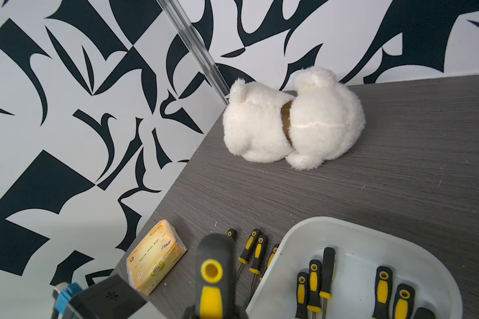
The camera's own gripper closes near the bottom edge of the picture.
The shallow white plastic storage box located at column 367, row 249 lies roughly 24.3 cm from the fingertips.
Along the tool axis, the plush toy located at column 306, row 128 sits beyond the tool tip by 28.4 cm.
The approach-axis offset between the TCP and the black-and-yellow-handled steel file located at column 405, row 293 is 10.5 cm.
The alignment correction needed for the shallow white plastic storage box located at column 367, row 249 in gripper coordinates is 17.5 cm to the right and 8.6 cm down.
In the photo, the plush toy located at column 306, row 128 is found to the right of the gripper.
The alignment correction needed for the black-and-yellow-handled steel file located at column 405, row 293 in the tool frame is 19.8 cm to the right and 10.8 cm down.
